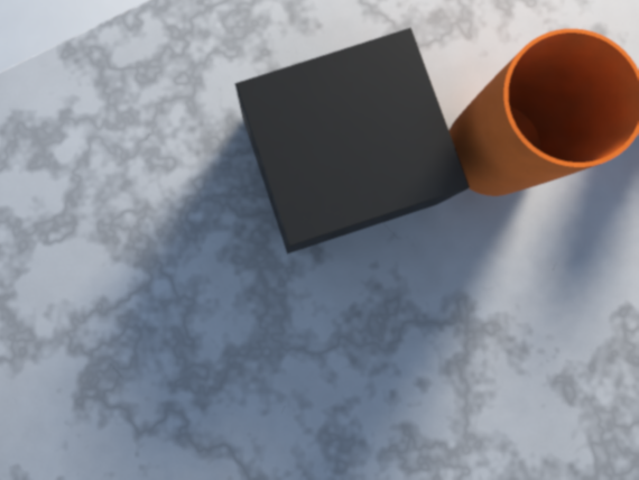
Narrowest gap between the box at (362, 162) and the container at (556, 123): 0.5 in
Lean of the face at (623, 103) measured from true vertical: 0°
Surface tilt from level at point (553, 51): 90°
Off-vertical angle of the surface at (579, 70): 1°
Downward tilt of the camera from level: 85°
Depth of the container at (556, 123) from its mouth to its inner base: 3.8 in
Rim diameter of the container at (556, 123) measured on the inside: 2.2 in
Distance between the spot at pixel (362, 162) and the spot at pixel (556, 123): 4.7 in
